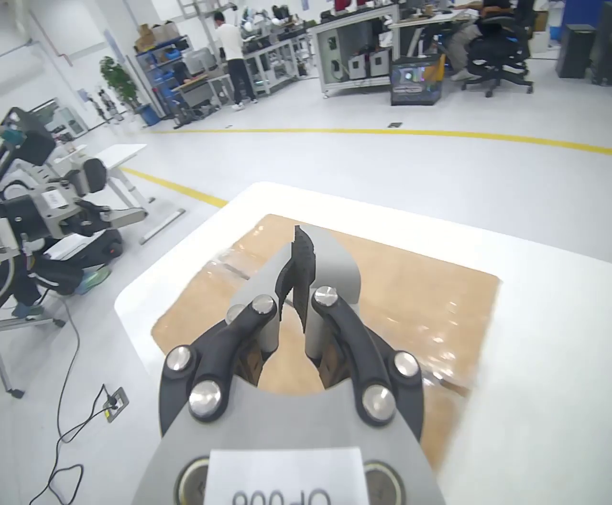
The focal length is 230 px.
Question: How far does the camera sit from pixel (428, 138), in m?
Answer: 1.957

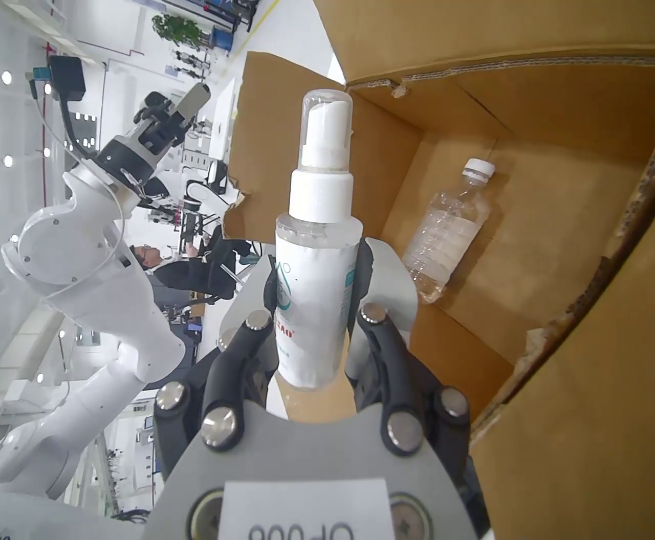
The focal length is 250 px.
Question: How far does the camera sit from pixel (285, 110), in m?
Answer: 0.297

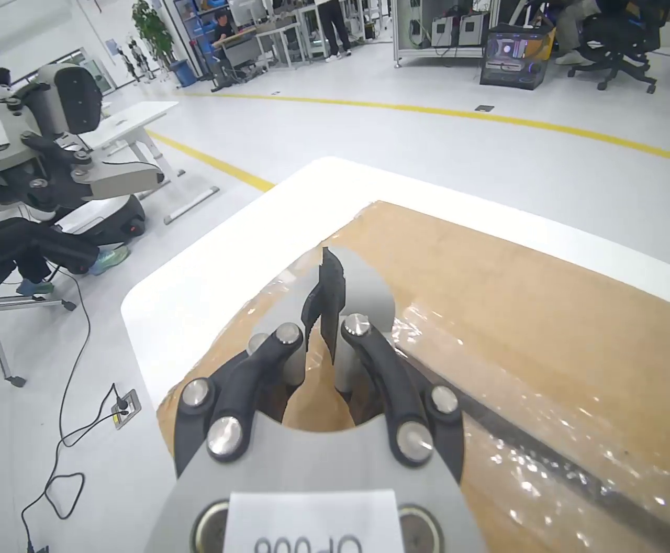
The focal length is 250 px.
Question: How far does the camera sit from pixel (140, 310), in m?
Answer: 0.452

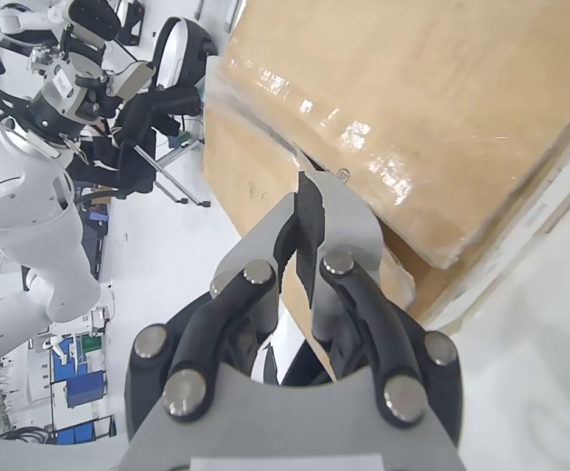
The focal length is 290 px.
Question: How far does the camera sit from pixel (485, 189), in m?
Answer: 0.111

